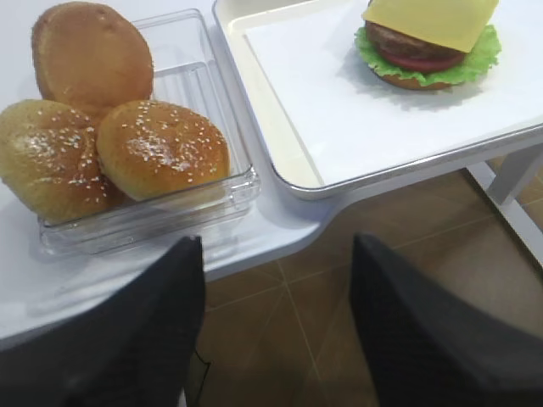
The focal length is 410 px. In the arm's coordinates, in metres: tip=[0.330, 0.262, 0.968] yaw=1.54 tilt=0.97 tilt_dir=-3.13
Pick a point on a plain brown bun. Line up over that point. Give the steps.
Plain brown bun: at (93, 63)
Spot straight below the gripper: (286, 372)
Offset right in the picture: about -0.139 m
Offset up in the picture: about 0.209 m
Picture right, in the arm's axes = (cos(yaw), sin(yaw)) = (cos(1.54), sin(1.54)) = (0.031, 1.000)
Picture up, in the arm's axes = (-sin(yaw), cos(yaw)) = (-1.000, 0.031)
Move = offset right * picture right + offset up * picture up = -0.139 * (0.031, 1.000) + 0.209 * (-1.000, 0.031) = (-0.213, -0.133) m
Target = tip + move = (0.330, 0.262) + (-0.213, -0.133) = (0.117, 0.129) m
Distance to move = sqrt((-0.213)^2 + (-0.133)^2) = 0.251 m
Lined up before moving (within 0.02 m)? 0.251 >= 0.02, so no
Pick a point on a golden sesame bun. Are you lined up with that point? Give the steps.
Golden sesame bun: at (159, 148)
Spot straight below the gripper: (286, 372)
Offset right in the picture: about -0.078 m
Offset up in the picture: about 0.125 m
Picture right, in the arm's axes = (cos(yaw), sin(yaw)) = (cos(1.54), sin(1.54)) = (0.031, 1.000)
Picture up, in the arm's axes = (-sin(yaw), cos(yaw)) = (-1.000, 0.031)
Move = offset right * picture right + offset up * picture up = -0.078 * (0.031, 1.000) + 0.125 * (-1.000, 0.031) = (-0.127, -0.074) m
Target = tip + move = (0.330, 0.262) + (-0.127, -0.074) = (0.203, 0.188) m
Distance to move = sqrt((-0.127)^2 + (-0.074)^2) = 0.147 m
Lined up (within 0.02 m)? 0.147 >= 0.02, so no
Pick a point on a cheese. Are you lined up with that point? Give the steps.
Cheese: at (453, 25)
Spot straight below the gripper: (286, 372)
Offset right in the picture: about 0.140 m
Offset up in the picture: about 0.245 m
Picture right, in the arm's axes = (cos(yaw), sin(yaw)) = (cos(1.54), sin(1.54)) = (0.031, 1.000)
Picture up, in the arm's axes = (-sin(yaw), cos(yaw)) = (-1.000, 0.031)
Move = offset right * picture right + offset up * picture up = 0.140 * (0.031, 1.000) + 0.245 * (-1.000, 0.031) = (-0.241, 0.148) m
Target = tip + move = (0.330, 0.262) + (-0.241, 0.148) = (0.089, 0.410) m
Distance to move = sqrt((-0.241)^2 + 0.148^2) = 0.283 m
Lined up (within 0.02 m)? 0.283 >= 0.02, so no
